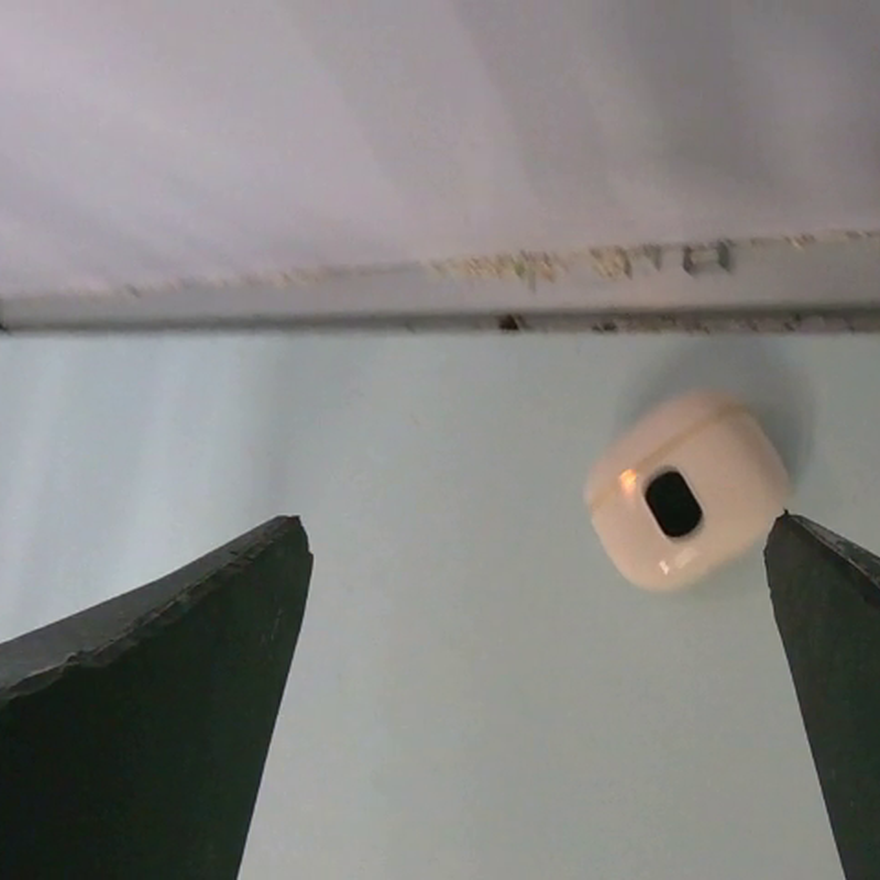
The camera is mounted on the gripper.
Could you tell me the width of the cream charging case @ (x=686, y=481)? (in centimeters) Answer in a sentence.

From the image, the width of the cream charging case @ (x=686, y=481) is estimated at 5.4cm.

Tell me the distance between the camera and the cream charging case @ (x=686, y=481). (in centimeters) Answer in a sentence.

The distance between the camera and the cream charging case @ (x=686, y=481) comes out to 21.2cm.

